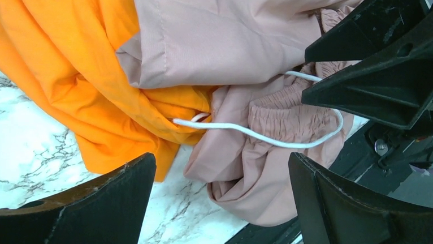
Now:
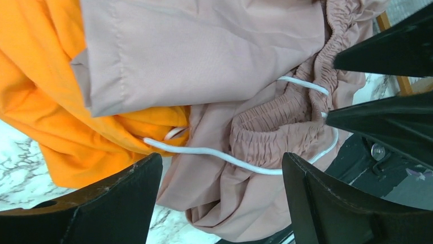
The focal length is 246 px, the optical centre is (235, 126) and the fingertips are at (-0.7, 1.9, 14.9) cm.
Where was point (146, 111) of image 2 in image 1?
[176, 93]
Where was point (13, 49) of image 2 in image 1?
[67, 45]
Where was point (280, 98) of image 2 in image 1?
[288, 88]
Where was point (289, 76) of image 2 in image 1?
[295, 71]
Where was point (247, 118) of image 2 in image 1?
[262, 103]
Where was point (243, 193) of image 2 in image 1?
[262, 167]
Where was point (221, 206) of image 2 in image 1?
[244, 178]
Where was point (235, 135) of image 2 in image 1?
[253, 113]
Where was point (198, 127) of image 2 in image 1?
[220, 109]
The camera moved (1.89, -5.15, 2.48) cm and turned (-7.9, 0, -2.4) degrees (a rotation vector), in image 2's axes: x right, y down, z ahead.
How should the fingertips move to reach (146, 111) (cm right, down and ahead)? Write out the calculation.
In image 1: (176, 93)
Lens distortion: small
Without the rotation = (176, 93) rotated by (7.9, 0, 2.4) degrees = (176, 55)
Shift in y = 55 - 111 = -56 px
Pixels from centre = 55 - 126 = -71 px
Depth = (focal length · move down - pixels from centre · move ahead) / shift = (246 · (-5.15) - (-71) · 2.48) / (-56) = (-1266.9 - (-176.08)) / (-56) = -1090.82 / (-56) = 19.5 cm
Right of the camera = (x - centre x) · depth / focal length = (146 - 235) · 19.5 / 246 = -7.1 cm
Down from the camera = (y - centre y) · depth / focal length = (111 - 126) · 19.5 / 246 = -1.2 cm
From the fingertips = (right, down, depth) - fingertips = (-7.1, -1.2, 19.5) - (-0.7, 1.9, 14.9) = (-6.4, -3.1, 4.6) cm
Would closing now pinch that exact spot? no
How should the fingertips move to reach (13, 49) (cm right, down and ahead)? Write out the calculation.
In image 1: (67, 45)
Lens distortion: small
Without the rotation = (67, 45) rotated by (7.9, 0, 2.4) degrees = (61, -2)
Shift in y = -2 - 49 = -51 px
Pixels from centre = -2 - 126 = -128 px
Depth = (focal length · move down - pixels from centre · move ahead) / shift = (246 · (-5.15) - (-128) · 2.48) / (-51) = (-1266.9 - (-317.44)) / (-51) = -949.46 / (-51) = 18.6 cm
Right of the camera ≈ -17.0 cm
Down from the camera ≈ -6.0 cm
From the fingertips = (right, down, depth) - fingertips = (-17.0, -6.0, 18.6) - (-0.7, 1.9, 14.9) = (-16.3, -7.9, 3.7) cm
Would closing now pinch that exact spot? no
